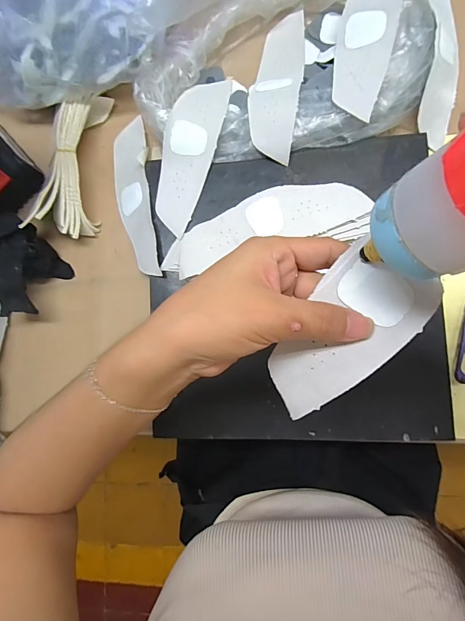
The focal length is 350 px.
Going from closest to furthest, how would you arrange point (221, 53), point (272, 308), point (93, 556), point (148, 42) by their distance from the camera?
point (272, 308)
point (148, 42)
point (221, 53)
point (93, 556)

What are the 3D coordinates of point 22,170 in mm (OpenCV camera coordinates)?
(-244, -163, 406)

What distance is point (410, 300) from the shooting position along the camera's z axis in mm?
192

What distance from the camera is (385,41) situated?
33.7 cm

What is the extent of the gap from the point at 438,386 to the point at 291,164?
26.7cm

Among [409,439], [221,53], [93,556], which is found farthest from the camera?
[93,556]

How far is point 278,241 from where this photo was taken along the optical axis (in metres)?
0.191

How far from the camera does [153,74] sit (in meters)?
0.371

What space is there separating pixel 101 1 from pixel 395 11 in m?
0.332

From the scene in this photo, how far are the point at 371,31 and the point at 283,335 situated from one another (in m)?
0.355

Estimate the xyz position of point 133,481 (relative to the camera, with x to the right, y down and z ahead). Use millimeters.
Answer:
(-328, 564, 1174)

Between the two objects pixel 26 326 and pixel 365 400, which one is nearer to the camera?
pixel 365 400

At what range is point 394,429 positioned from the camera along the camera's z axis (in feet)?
1.115

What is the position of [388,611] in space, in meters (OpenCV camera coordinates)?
(0.088, 0.169, 0.198)

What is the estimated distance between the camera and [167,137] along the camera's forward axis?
37.5 cm

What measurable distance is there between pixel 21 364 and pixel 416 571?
1.427 feet

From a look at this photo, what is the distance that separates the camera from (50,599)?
0.731 ft

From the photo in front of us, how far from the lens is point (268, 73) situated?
1.315 feet

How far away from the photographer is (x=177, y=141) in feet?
1.232

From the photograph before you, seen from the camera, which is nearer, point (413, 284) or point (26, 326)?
point (413, 284)

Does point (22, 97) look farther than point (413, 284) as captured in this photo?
Yes

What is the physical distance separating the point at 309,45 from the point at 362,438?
0.432 metres

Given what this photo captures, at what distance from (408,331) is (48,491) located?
26.5 centimetres
